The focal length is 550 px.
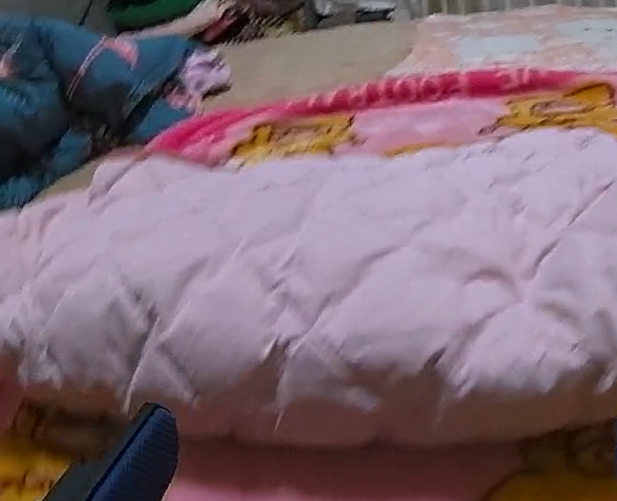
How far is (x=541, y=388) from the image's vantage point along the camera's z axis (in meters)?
0.212

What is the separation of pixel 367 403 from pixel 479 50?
1105mm

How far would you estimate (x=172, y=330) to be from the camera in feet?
0.955

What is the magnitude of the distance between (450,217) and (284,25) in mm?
2522

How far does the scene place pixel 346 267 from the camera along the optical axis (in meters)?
0.286

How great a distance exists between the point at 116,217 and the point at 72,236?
0.151 ft

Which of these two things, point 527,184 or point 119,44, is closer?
point 527,184

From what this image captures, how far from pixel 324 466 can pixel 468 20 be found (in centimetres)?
160.3

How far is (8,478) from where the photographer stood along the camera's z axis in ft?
1.121

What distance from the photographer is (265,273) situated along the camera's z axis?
302 mm

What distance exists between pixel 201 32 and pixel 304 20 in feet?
2.384

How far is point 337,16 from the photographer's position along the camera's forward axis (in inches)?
104.62

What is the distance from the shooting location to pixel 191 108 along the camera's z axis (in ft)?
3.719

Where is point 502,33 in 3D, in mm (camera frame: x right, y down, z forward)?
(495, -582, 1286)

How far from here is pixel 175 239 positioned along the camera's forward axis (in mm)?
340

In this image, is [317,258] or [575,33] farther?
[575,33]

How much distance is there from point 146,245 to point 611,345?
0.909 feet

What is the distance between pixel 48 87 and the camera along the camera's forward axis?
980 mm

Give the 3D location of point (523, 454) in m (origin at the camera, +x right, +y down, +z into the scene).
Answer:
(0.112, 0.110, 0.258)

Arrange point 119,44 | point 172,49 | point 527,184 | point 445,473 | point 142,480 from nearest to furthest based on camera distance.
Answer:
point 142,480
point 445,473
point 527,184
point 119,44
point 172,49

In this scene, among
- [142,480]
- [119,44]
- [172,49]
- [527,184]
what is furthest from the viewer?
[172,49]

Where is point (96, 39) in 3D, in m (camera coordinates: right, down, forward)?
(-0.459, -0.437, 1.022)

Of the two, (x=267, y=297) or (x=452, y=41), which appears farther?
(x=452, y=41)
